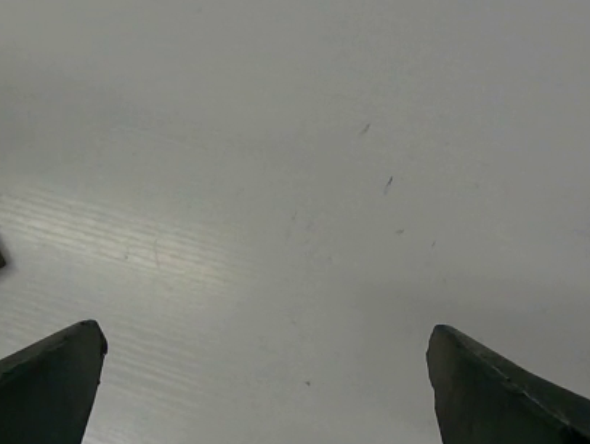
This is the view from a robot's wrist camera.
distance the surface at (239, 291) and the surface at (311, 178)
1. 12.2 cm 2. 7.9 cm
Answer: 2
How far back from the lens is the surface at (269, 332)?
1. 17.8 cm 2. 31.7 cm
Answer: 2
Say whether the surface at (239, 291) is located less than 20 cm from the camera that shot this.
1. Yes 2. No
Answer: 2
